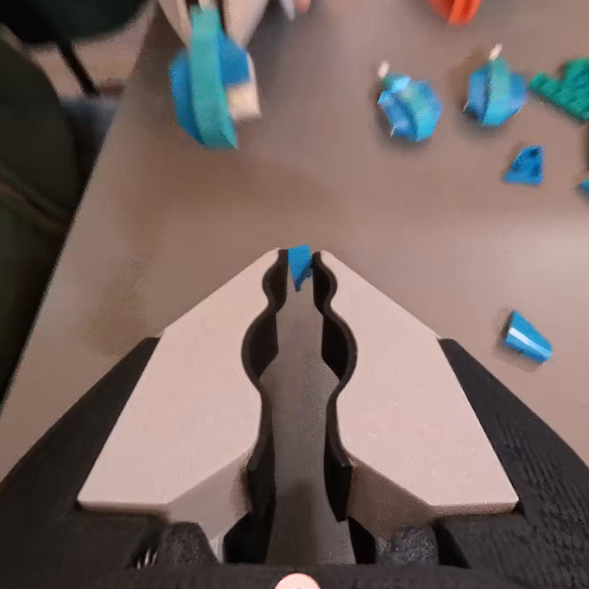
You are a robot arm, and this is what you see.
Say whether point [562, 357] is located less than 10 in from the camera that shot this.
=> Yes.
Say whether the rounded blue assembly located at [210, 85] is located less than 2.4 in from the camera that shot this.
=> No.
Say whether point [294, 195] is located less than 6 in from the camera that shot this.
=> No.
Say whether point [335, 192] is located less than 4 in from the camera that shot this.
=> No.
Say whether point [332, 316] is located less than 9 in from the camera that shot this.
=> Yes.
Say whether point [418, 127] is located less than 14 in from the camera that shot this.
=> Yes.
